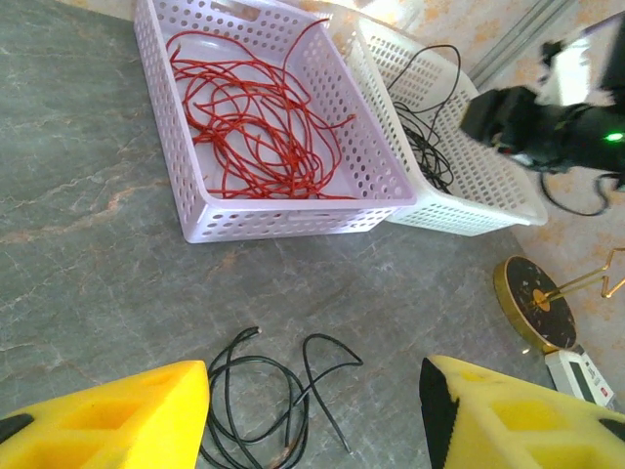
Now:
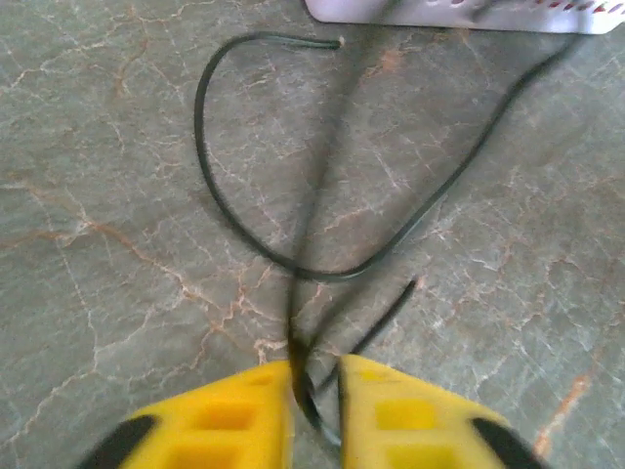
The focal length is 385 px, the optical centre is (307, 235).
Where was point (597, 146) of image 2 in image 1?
[347, 301]
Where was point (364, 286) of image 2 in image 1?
hidden
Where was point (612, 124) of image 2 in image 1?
[360, 287]
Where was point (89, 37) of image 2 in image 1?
[68, 263]
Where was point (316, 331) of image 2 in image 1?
hidden
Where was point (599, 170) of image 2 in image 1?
[344, 316]
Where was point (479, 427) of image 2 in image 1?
on the gripper
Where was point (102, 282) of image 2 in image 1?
[65, 387]
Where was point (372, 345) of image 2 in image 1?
hidden
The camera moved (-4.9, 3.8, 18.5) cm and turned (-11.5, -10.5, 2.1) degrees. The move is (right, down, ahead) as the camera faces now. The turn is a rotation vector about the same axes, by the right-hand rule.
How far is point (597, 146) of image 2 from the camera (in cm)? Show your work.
In image 1: (347, 301)
Lens distortion: small
Without the rotation = (347, 301) rotated by (11.5, 10.5, -2.1) degrees = (421, 221)
Shift in x = 421 - 597 = -176 px
Pixels from centre = 421 - 307 = 114 px
Depth = (focal length × move right - pixels from centre × move ahead) / shift = (385 × (-4.9) - 114 × 18.5) / (-176) = (-1886.5 - 2109) / (-176) = -3995.5 / (-176) = 22.7 cm
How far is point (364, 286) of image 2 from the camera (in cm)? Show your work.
In image 1: hidden, so can't triangulate
Estimated depth ≈ 13.9 cm
